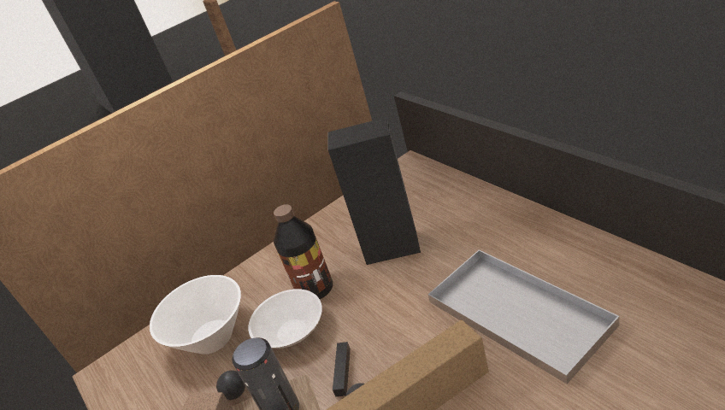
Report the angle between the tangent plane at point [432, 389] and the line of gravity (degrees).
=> Roughly 0 degrees
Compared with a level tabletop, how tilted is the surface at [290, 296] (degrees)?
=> Roughly 54 degrees
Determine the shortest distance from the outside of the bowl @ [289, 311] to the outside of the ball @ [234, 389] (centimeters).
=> Roughly 5.0cm
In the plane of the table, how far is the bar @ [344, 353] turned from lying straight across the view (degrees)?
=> Roughly 87 degrees
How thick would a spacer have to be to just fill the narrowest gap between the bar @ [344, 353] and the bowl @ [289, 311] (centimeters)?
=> Roughly 4.3cm
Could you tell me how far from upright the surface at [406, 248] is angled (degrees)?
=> Roughly 0 degrees
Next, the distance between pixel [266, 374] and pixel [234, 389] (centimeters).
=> Roughly 12.5cm
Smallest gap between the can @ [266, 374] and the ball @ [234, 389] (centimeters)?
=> Roughly 4.3cm
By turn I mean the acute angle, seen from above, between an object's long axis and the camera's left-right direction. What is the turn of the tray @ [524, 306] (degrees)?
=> Roughly 49 degrees
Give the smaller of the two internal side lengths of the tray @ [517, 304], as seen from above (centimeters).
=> Roughly 12.1cm
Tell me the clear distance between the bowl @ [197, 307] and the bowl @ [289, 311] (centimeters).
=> Roughly 2.2cm
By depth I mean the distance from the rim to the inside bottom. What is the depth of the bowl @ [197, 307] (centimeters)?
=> Roughly 6.6cm
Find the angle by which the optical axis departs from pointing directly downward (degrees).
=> Roughly 55 degrees
